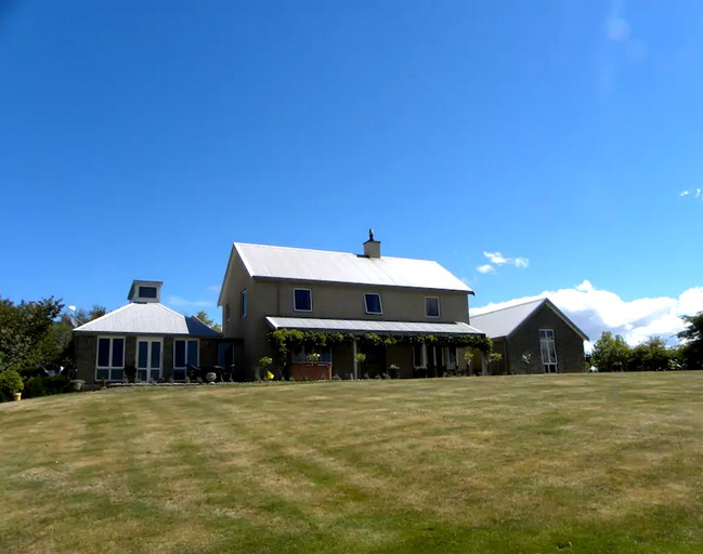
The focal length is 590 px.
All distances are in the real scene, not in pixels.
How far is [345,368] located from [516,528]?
2763cm

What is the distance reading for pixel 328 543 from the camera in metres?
5.93

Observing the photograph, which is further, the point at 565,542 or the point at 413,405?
the point at 413,405

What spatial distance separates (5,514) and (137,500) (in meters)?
1.57

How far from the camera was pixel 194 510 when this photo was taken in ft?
23.3

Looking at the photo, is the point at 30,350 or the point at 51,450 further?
the point at 30,350

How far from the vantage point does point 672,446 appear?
837 centimetres

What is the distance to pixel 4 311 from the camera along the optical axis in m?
36.0

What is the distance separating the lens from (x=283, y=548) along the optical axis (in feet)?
19.3

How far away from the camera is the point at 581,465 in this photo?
772 centimetres

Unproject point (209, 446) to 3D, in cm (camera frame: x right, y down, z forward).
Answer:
(-257, 307, 1059)

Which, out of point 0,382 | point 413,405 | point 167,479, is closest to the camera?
point 167,479

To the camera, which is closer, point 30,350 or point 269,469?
point 269,469

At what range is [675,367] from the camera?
133 feet

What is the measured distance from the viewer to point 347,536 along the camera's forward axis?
607 centimetres

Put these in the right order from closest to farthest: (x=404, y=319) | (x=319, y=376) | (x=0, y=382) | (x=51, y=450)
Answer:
(x=51, y=450) < (x=0, y=382) < (x=319, y=376) < (x=404, y=319)

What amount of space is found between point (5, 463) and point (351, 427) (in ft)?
20.1

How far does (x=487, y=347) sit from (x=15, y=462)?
28.9 metres

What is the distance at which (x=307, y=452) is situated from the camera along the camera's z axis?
31.7 feet

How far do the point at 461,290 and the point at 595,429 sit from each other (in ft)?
95.8

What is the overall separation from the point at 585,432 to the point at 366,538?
5.00 meters

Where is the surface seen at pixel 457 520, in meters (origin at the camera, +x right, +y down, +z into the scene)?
(1.14, 2.62, 6.29)

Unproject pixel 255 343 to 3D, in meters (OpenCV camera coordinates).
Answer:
(-5.31, 3.67, 32.28)
